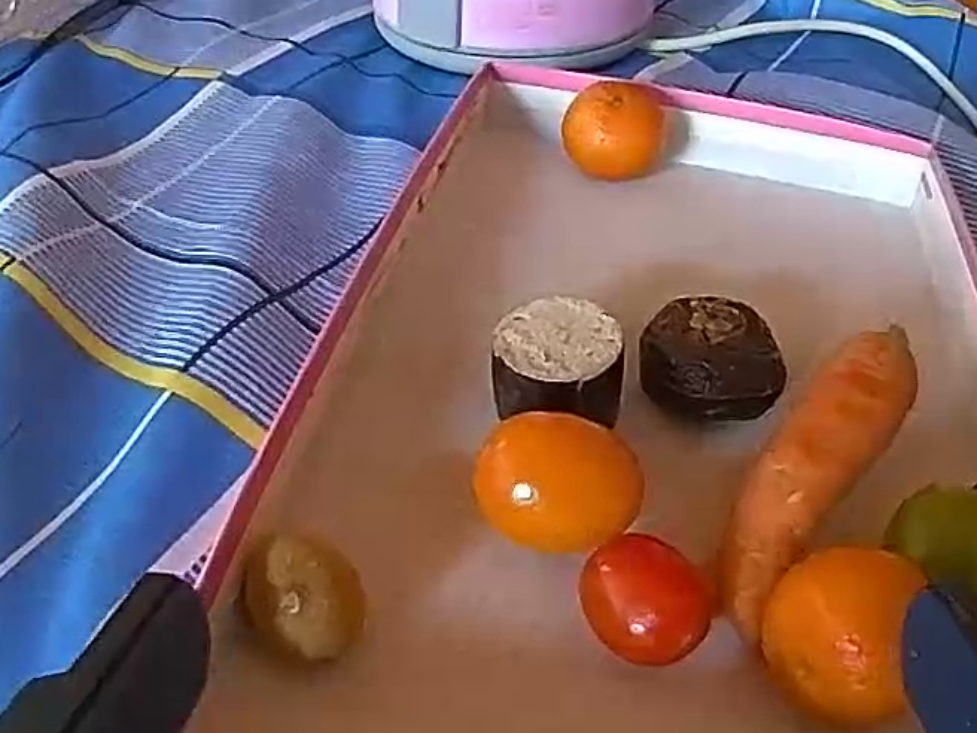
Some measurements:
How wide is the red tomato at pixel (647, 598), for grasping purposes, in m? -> 0.030 meters
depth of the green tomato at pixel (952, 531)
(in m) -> 0.195 meters
